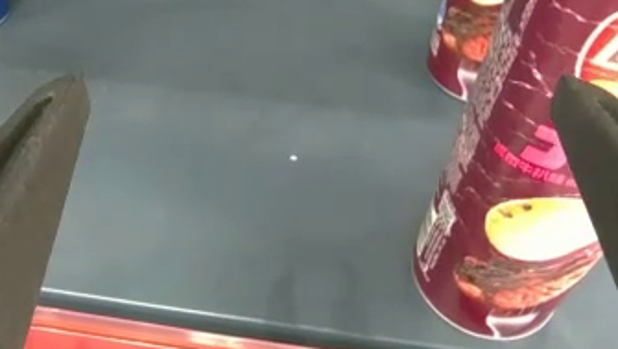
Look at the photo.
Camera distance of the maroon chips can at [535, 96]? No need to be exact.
17 cm.
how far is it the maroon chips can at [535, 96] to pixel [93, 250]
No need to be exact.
20 cm.
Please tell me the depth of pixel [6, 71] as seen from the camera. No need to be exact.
35 cm.
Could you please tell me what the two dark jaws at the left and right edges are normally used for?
Gripping and holding objects
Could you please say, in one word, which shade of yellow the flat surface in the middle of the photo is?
Gray
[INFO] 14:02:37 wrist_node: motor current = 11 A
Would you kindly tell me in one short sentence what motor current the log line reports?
The reported motor current is 11 A.
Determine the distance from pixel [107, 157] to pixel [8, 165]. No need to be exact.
23 cm.
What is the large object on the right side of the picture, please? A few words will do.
A maroon chips can
